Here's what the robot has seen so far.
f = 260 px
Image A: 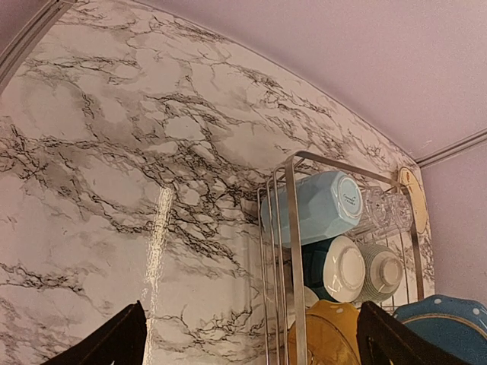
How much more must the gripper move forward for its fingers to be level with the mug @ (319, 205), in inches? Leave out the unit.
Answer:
6.6
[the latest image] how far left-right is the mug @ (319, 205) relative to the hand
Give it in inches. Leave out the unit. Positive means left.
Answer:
-2.9
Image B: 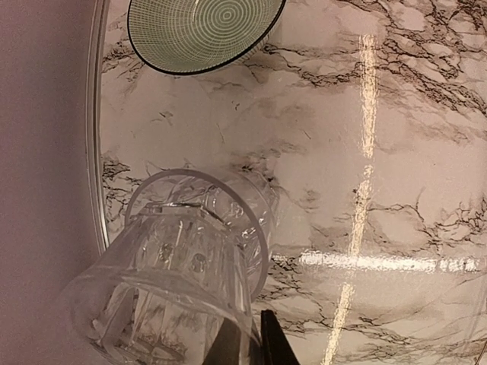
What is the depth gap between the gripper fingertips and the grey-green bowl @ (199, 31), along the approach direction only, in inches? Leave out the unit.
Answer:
5.8
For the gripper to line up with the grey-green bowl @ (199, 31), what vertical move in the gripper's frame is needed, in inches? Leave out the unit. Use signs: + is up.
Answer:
+5.0
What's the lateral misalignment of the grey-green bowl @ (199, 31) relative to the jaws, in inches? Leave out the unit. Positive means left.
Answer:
+1.6
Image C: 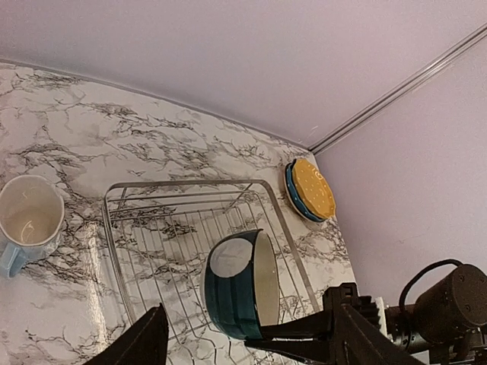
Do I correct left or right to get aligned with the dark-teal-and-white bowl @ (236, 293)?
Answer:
left
